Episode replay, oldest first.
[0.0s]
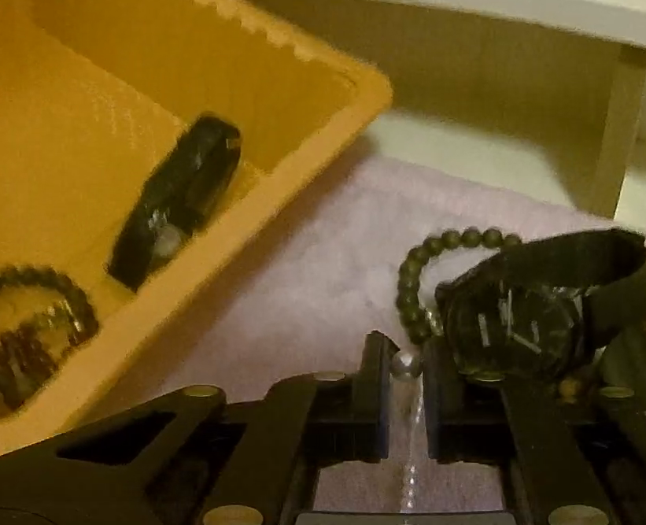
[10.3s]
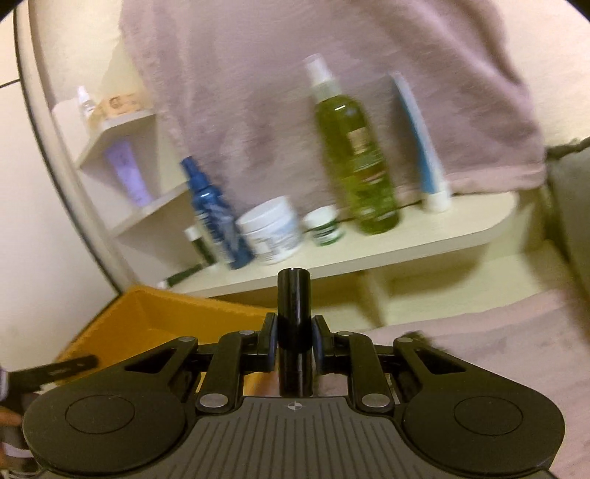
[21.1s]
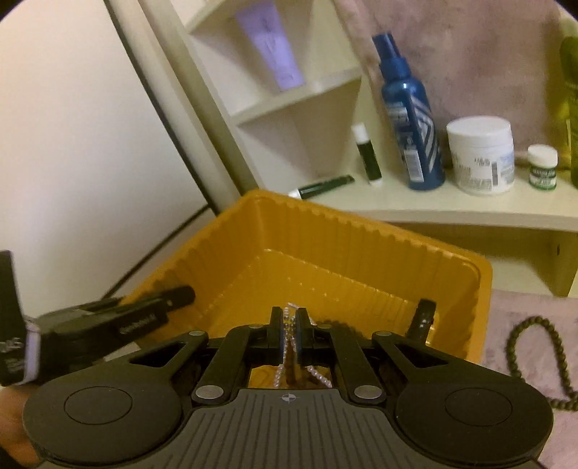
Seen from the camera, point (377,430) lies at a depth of 43 mm.
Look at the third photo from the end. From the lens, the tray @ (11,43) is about 307 mm away.
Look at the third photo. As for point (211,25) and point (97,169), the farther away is point (97,169).
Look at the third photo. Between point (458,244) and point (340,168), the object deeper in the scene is point (340,168).
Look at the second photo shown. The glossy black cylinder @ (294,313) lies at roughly 123 mm from the camera.
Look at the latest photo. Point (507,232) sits 244 mm from the camera.
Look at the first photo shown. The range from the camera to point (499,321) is 173 mm.
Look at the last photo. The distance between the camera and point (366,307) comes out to 253 mm.
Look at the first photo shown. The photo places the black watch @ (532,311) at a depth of 168 mm.
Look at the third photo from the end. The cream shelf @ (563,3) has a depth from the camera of 183 mm.
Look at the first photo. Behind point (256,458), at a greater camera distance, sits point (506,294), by 101 mm.
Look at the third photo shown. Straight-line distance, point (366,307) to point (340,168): 191 mm.
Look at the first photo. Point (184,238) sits 221 mm from the camera.
